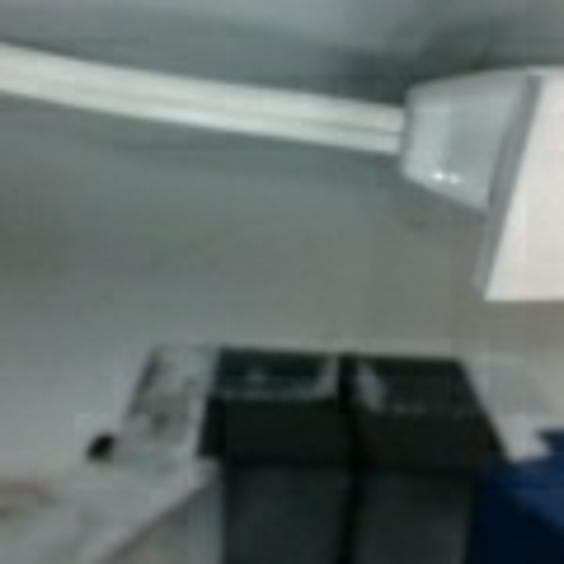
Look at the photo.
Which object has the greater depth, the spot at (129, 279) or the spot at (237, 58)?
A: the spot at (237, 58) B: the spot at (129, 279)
B
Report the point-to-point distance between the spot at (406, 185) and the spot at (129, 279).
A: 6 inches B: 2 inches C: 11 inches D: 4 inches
B
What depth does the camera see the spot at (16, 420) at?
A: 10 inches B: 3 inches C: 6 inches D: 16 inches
C
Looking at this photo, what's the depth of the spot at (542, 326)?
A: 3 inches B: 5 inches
B
